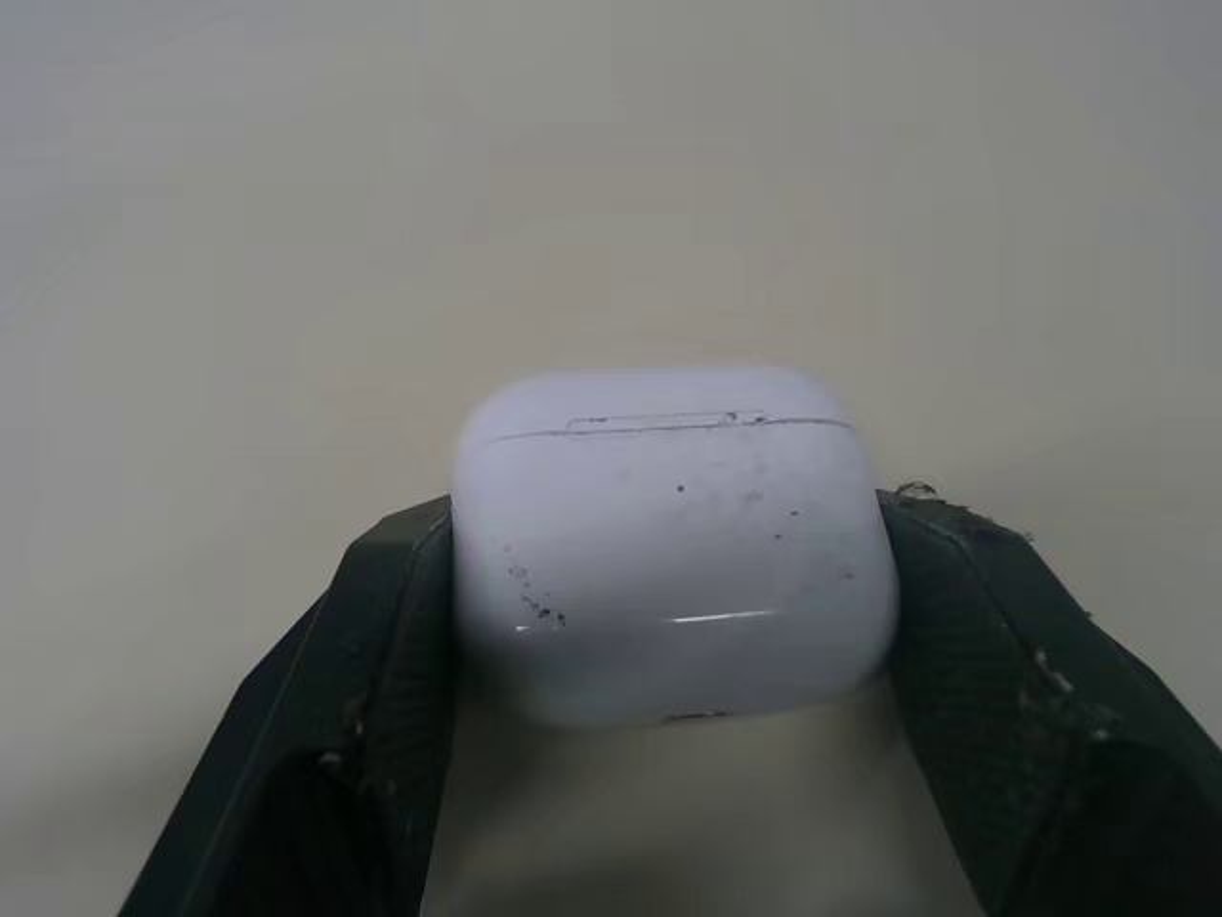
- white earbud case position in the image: (673, 545)
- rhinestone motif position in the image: can't see any rhinestone motif
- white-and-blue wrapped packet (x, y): white-and-blue wrapped packet not found
